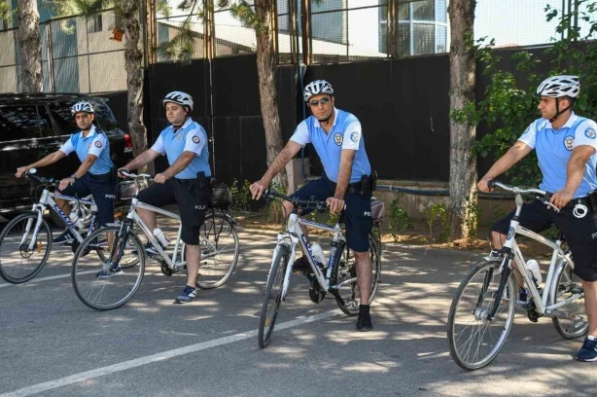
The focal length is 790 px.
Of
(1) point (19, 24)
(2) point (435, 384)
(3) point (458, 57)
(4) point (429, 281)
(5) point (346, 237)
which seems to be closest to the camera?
(2) point (435, 384)

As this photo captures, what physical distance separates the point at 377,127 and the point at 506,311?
7317mm

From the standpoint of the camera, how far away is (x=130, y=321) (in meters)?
6.72

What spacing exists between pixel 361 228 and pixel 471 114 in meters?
3.60

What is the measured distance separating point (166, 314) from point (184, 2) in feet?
22.7

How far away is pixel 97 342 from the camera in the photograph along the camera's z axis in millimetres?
6098

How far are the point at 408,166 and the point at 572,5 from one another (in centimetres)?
337

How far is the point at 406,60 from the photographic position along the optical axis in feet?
39.7

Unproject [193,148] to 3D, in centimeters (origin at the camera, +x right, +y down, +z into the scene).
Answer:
(-96, -46, 720)

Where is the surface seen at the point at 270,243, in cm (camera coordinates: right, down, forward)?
(-37, 60, 1048)

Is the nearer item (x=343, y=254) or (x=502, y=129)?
(x=343, y=254)

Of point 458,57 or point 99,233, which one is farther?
point 458,57

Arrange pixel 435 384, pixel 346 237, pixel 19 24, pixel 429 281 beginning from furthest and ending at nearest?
pixel 19 24 → pixel 429 281 → pixel 346 237 → pixel 435 384

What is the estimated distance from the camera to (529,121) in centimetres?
895

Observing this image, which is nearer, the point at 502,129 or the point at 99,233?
the point at 99,233

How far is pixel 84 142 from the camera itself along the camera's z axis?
8.36 m

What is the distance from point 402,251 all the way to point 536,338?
3.69 metres

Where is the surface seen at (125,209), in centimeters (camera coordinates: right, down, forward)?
(-172, 11, 783)

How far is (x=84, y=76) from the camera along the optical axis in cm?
1923

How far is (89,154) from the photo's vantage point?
807 cm

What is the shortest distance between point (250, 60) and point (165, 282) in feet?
22.5

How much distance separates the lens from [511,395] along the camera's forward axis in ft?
16.1

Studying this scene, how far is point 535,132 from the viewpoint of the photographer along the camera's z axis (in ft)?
18.5
